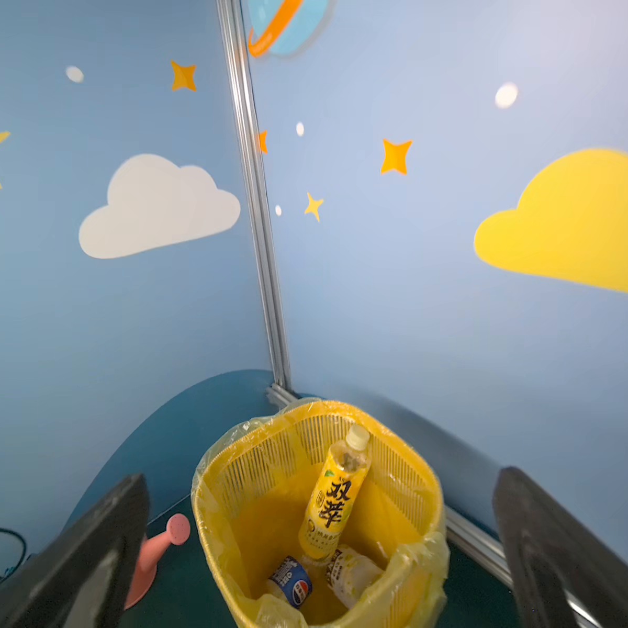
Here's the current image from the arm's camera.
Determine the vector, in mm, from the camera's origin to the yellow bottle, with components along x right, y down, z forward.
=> (52, 229, 484)
